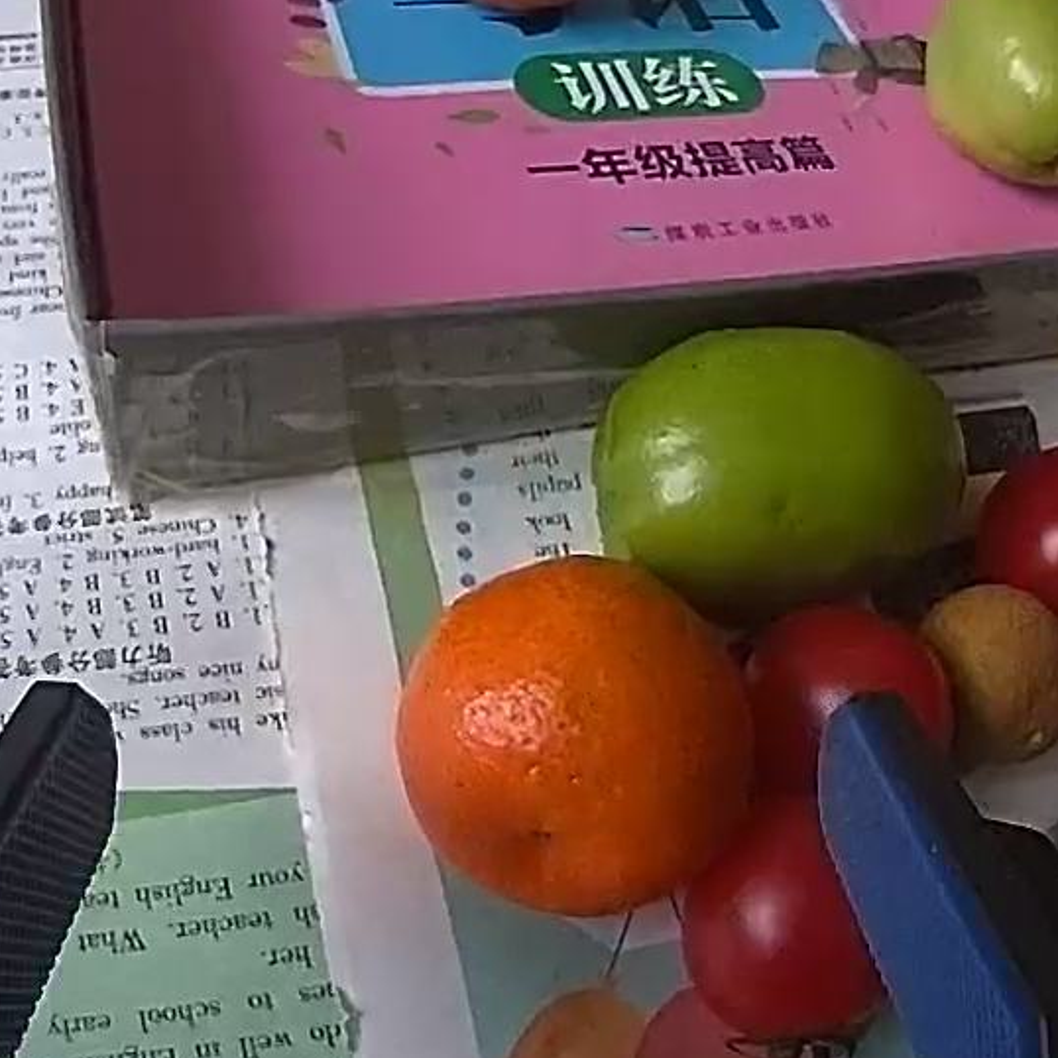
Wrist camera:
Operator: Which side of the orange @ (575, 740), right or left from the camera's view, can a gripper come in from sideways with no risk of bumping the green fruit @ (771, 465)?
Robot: Left.
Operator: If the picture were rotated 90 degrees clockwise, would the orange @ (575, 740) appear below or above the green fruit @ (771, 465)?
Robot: Above.
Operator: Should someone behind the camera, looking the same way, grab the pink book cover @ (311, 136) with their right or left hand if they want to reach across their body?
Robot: Right.
